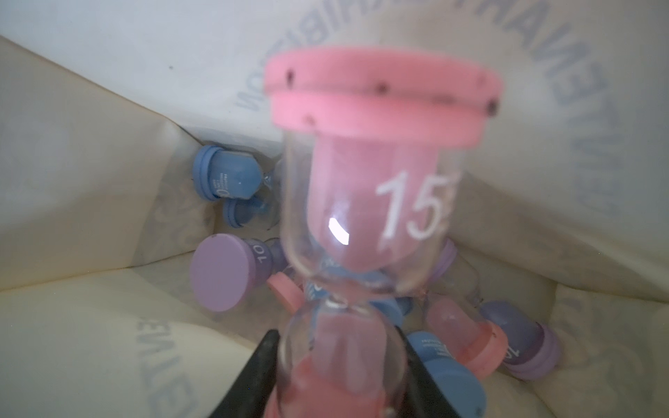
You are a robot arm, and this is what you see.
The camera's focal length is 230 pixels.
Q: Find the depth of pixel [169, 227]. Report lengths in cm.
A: It's 18.9 centimeters away.
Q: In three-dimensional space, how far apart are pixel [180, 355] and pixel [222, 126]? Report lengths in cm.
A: My estimate is 11.5 centimeters.
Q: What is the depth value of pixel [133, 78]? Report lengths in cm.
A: It's about 10.3 centimeters away.
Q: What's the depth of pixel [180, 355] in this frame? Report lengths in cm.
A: About 10.3 centimeters.
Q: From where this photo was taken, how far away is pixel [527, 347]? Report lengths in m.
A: Pixel [527, 347] sits about 0.169 meters away.
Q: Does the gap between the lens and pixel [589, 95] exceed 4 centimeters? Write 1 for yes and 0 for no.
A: 1
